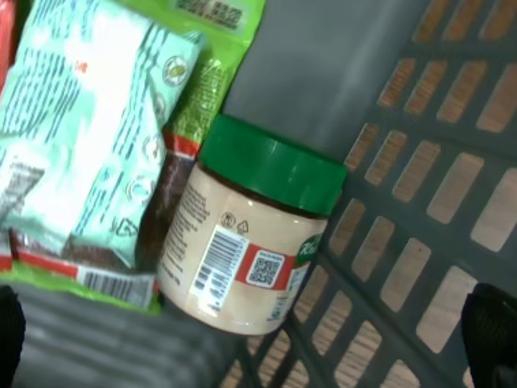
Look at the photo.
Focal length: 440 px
Tallying items from right to left across the image, does the pale blue packet seen at <60, 183> get tallied before the round green lid?
No.
If the gripper sweeps from the far right of the camera view to the far left, does it pass the pale blue packet seen at <60, 183> before or after passing its current position?
After.
